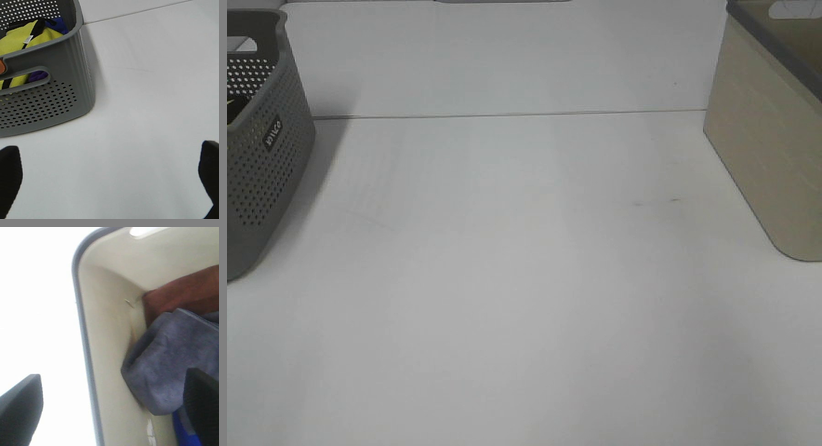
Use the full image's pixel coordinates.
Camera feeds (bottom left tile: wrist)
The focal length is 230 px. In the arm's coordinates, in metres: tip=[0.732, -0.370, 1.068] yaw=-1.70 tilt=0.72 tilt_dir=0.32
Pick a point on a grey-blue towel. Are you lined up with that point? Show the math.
Grey-blue towel: at (178, 359)
Going straight down, the gripper lands at: (161, 390)
Offset right in the picture: about 0.025 m
Offset up in the picture: about 0.046 m
Picture right, in the arm's axes = (cos(yaw), sin(yaw)) = (cos(-1.70), sin(-1.70)) = (-0.129, -0.992)
Picture up, in the arm's axes = (-sin(yaw), cos(yaw)) = (0.992, -0.129)
Move = offset right * picture right + offset up * picture up = 0.025 * (-0.129, -0.992) + 0.046 * (0.992, -0.129) = (0.042, -0.031) m
Goal = tip + move = (0.732, -0.370) + (0.042, -0.031) = (0.774, -0.401) m
Length of the move = sqrt(0.042^2 + (-0.031)^2) = 0.052 m
Lined up (within 0.02 m)? 0.052 >= 0.02, so no
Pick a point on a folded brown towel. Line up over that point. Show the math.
Folded brown towel: at (192, 291)
Going straight down, the gripper lands at: (161, 390)
Offset right in the picture: about 0.056 m
Offset up in the picture: about 0.171 m
Picture right, in the arm's axes = (cos(yaw), sin(yaw)) = (cos(-1.70), sin(-1.70)) = (-0.129, -0.992)
Picture up, in the arm's axes = (-sin(yaw), cos(yaw)) = (0.992, -0.129)
Move = offset right * picture right + offset up * picture up = 0.056 * (-0.129, -0.992) + 0.171 * (0.992, -0.129) = (0.162, -0.078) m
Goal = tip + move = (0.732, -0.370) + (0.162, -0.078) = (0.894, -0.448) m
Length of the move = sqrt(0.162^2 + (-0.078)^2) = 0.180 m
Already lined up (within 0.02 m)? 0.180 >= 0.02, so no
